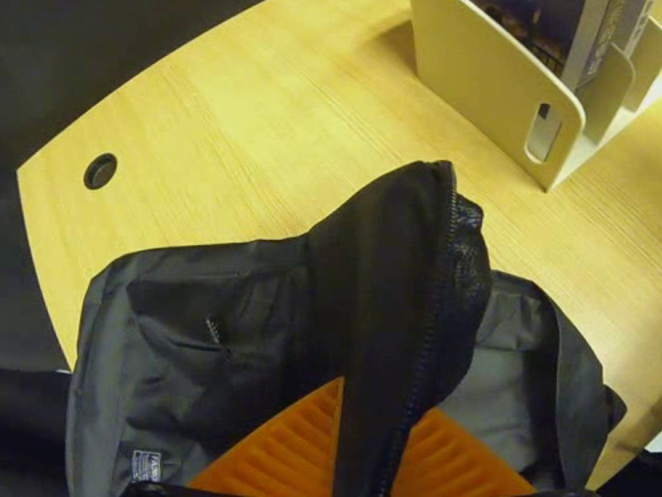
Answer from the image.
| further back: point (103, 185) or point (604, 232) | point (103, 185) |
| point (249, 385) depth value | 29 cm |
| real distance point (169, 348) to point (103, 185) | 31 cm |
